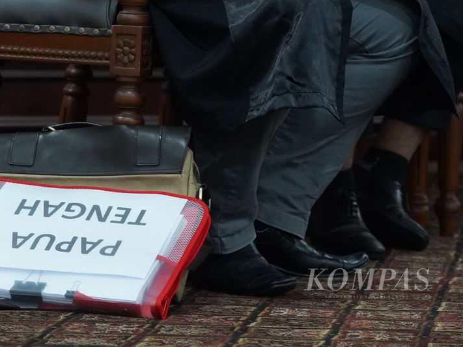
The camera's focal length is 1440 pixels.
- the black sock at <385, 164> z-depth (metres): 2.68
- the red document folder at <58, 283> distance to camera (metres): 2.00
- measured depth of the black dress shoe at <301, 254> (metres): 2.32
